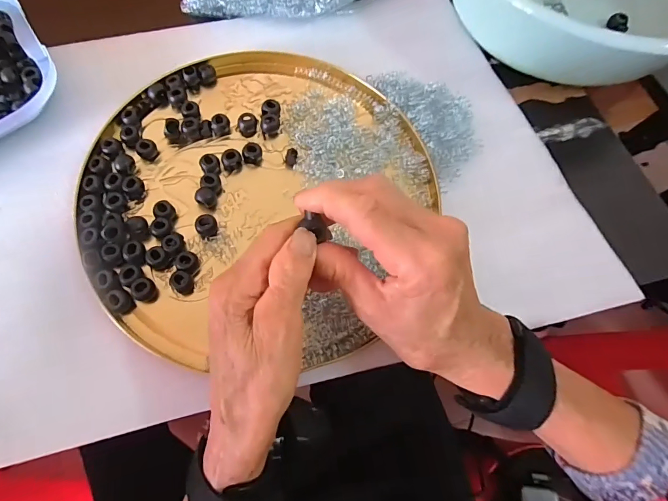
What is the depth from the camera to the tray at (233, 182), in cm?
33.0
